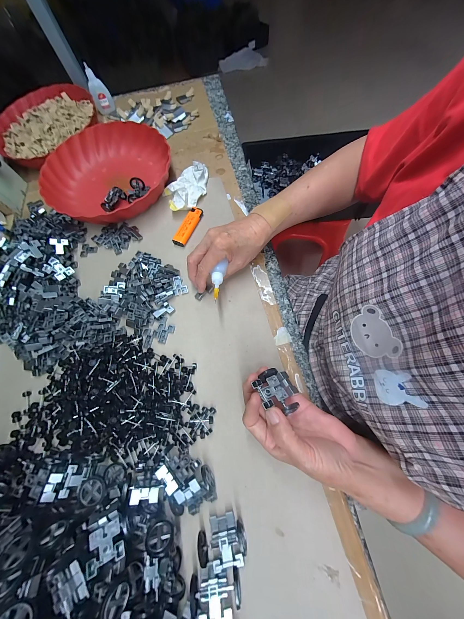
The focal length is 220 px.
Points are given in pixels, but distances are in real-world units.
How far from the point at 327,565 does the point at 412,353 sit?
242 millimetres

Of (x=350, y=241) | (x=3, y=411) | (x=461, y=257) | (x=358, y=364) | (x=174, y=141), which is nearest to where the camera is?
(x=461, y=257)

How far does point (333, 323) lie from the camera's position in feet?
0.87

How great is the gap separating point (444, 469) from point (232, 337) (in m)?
0.24

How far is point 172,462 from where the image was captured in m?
0.26

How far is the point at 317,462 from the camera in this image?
205 millimetres

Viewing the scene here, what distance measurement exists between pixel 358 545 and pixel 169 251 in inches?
18.29

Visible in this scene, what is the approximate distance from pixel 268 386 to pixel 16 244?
19.06 inches

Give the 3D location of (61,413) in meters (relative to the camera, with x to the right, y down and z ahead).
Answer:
(-0.227, 0.139, 0.289)

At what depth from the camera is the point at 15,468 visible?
0.907 feet

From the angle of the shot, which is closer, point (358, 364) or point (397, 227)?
point (397, 227)

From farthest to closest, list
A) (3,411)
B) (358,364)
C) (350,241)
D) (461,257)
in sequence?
(3,411)
(350,241)
(358,364)
(461,257)

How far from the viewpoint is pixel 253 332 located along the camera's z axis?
0.32 m

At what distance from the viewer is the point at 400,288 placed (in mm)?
190

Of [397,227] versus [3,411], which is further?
[3,411]

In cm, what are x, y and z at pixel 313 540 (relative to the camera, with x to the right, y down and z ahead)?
(8.9, 25.2, 23.6)

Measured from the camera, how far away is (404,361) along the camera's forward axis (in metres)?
0.19

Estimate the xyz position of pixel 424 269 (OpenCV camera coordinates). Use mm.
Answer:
(158, -33, 178)

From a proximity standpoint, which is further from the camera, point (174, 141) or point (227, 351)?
point (174, 141)

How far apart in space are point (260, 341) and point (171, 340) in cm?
13.5

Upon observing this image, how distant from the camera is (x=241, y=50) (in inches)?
69.92

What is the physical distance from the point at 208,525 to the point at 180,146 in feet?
2.20

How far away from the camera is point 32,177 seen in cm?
50.7
